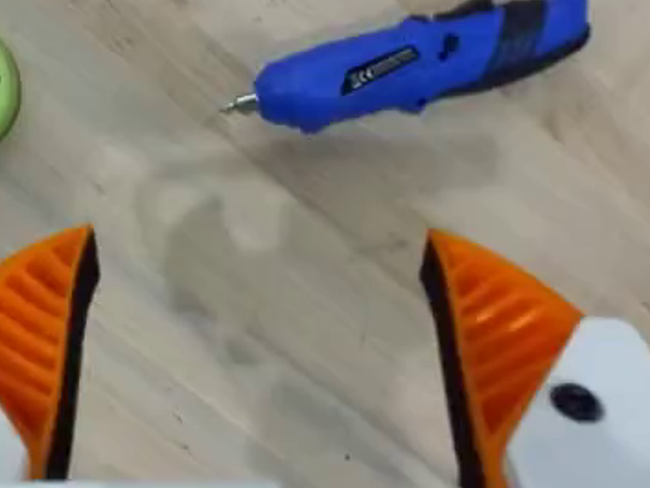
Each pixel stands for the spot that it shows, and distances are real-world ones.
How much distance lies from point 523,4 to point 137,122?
24.7cm

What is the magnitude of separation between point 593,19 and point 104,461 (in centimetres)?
43.9

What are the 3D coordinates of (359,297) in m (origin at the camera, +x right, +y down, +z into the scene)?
(0.022, 0.036, 0.462)

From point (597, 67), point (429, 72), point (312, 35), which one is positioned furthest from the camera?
point (597, 67)

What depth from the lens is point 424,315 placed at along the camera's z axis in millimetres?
470

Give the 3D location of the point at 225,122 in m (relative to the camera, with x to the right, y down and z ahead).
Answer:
(-0.065, -0.079, 0.431)

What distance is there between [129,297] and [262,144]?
0.14 m

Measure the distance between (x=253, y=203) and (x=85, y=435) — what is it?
0.648 feet

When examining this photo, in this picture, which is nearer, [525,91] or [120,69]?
[120,69]

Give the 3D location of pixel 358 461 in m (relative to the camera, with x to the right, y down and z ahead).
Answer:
(0.022, 0.152, 0.480)

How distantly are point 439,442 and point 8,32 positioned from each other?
0.40 metres

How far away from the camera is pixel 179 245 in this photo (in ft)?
1.44

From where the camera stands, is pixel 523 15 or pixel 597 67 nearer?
pixel 523 15

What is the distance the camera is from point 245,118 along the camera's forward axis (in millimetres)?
432

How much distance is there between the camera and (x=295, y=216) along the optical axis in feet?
1.47

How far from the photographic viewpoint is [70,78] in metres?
0.41

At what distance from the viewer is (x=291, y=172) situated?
44.2cm

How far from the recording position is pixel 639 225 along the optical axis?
47.9cm

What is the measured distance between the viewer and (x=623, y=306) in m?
0.49

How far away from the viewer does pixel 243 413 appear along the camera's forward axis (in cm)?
46.4

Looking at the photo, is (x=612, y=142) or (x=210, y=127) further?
(x=612, y=142)

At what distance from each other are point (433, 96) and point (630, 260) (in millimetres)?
184

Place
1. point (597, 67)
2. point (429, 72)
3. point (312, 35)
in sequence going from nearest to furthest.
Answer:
point (429, 72)
point (312, 35)
point (597, 67)
